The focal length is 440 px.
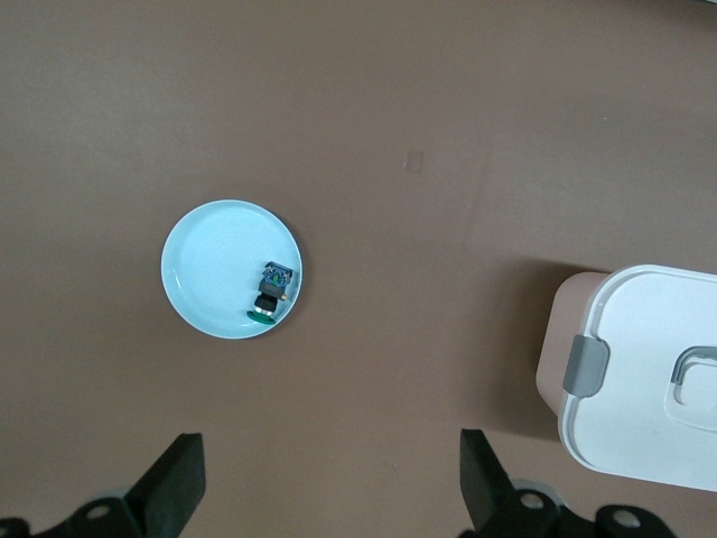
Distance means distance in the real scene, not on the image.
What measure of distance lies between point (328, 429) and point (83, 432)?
0.349 m

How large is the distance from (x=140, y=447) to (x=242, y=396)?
168 millimetres

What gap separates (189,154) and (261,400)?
1.147 feet

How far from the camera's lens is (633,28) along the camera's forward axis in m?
0.561

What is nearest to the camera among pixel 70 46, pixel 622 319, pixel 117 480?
pixel 622 319

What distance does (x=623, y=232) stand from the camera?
59.7 cm

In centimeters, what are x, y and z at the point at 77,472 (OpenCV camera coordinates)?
(-41.0, 28.6, 62.0)

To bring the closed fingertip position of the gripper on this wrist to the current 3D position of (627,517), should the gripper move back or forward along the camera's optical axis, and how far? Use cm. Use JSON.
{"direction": "back", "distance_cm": 7.1}

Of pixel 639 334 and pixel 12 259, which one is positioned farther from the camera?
pixel 12 259

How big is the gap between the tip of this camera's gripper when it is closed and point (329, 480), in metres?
0.528

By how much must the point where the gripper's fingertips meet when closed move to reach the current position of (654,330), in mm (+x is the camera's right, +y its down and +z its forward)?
(322, -2, 294)

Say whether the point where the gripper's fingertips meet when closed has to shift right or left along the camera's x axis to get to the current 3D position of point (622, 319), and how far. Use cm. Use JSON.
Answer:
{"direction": "right", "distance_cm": 28.6}

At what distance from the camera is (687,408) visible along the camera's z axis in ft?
1.549

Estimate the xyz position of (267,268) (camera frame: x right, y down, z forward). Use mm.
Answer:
(-123, -7, 565)

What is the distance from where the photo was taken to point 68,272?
581mm

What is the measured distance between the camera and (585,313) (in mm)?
465

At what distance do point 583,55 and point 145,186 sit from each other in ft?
1.969

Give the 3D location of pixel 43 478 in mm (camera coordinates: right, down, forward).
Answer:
(-459, 294, 620)

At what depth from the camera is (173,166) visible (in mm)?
567

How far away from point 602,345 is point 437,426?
26.6 centimetres

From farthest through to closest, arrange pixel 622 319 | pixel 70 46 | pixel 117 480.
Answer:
pixel 117 480 → pixel 70 46 → pixel 622 319

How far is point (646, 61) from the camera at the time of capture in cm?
56.7

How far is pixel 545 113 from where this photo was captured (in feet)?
1.876

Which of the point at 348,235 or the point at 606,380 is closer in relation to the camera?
the point at 606,380

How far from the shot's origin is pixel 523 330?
0.611 m

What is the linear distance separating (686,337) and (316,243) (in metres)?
0.441
